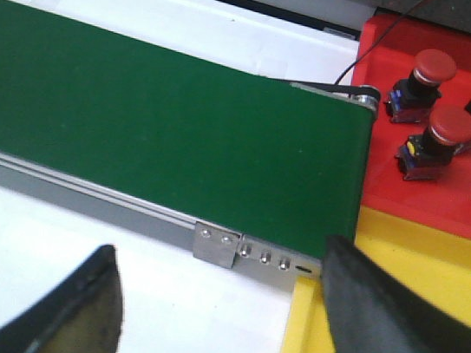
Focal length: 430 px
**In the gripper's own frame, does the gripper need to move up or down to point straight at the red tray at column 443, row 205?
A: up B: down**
B: down

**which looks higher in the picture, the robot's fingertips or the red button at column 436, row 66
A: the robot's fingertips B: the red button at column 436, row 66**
B: the red button at column 436, row 66

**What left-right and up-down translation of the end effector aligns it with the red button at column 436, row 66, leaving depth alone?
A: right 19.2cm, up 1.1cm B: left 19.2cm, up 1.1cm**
A: right 19.2cm, up 1.1cm

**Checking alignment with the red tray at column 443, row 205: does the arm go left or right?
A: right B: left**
A: right

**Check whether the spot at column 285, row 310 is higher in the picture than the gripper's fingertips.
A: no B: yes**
A: no

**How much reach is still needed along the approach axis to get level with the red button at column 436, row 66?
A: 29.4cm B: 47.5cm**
A: 29.4cm

